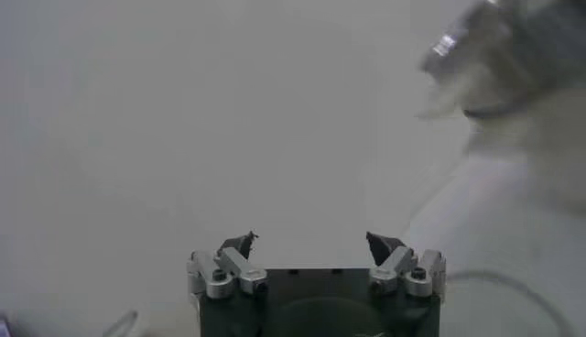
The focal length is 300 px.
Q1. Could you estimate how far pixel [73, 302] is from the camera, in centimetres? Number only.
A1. 62.9

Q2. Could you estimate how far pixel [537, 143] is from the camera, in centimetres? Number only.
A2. 25.8

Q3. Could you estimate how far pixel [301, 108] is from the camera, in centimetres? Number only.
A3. 61.4

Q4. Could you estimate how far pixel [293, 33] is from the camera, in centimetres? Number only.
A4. 60.6

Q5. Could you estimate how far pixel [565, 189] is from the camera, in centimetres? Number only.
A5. 29.5

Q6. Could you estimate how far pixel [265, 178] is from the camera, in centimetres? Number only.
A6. 61.9

